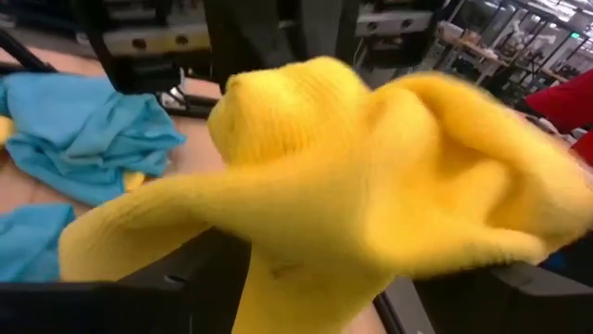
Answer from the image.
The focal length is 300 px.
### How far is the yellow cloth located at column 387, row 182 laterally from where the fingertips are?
right: 1.1 cm

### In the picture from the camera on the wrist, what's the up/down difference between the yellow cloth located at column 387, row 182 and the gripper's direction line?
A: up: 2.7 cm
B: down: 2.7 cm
A

